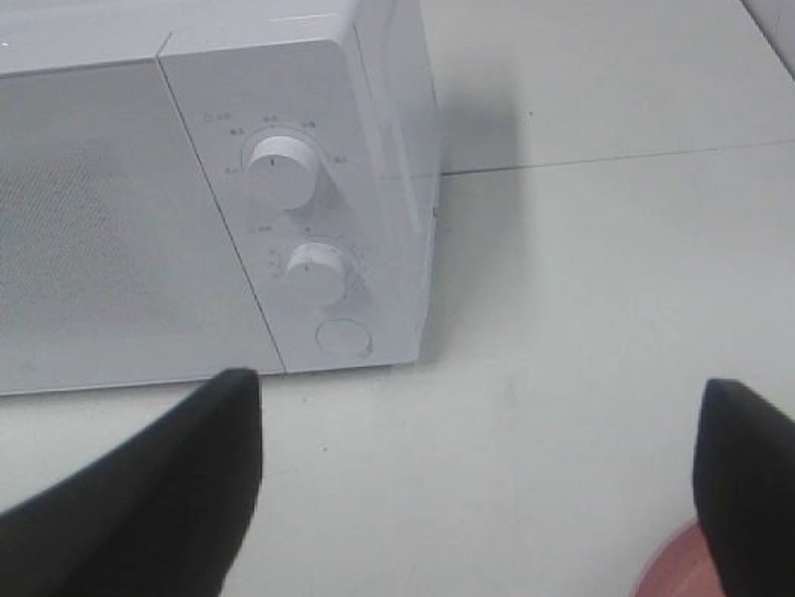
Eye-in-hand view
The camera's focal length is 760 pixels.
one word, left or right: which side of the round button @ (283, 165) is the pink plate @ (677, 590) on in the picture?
Right

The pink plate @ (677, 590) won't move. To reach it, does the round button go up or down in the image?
Down

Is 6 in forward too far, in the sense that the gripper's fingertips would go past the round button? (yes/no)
No

